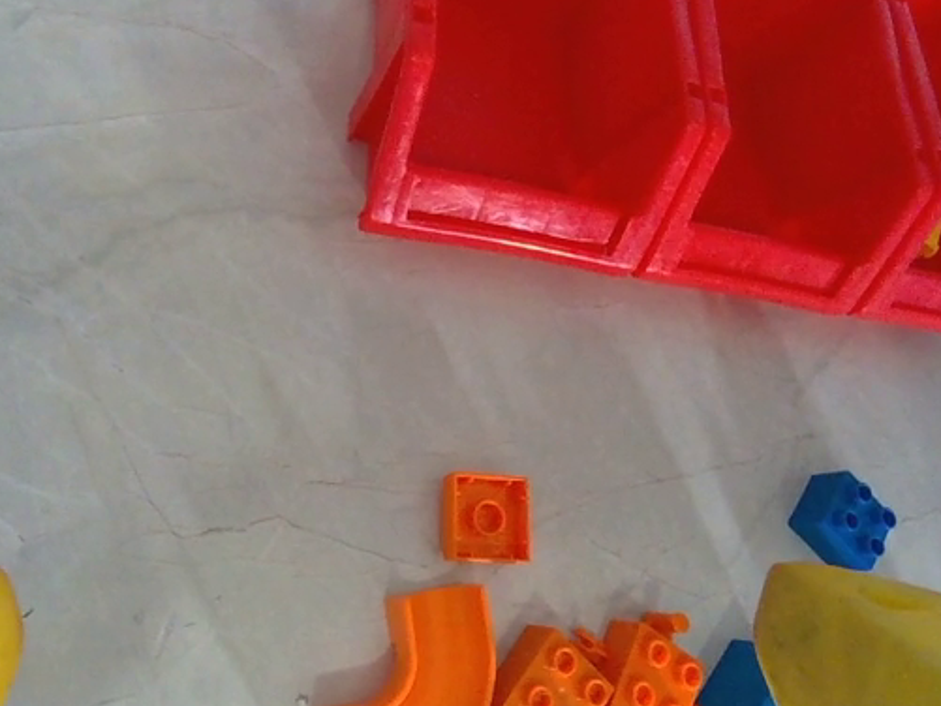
**From the camera's view, which of left or right makes the statement 'the small blue studded plastic brick located at column 838, row 517 lies to the ___ of the orange square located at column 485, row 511' true?**
Right.

**When the wrist drifts right in the image from above the small blue studded plastic brick located at column 838, row 517, is it going away from or toward the orange square?**
Away from.

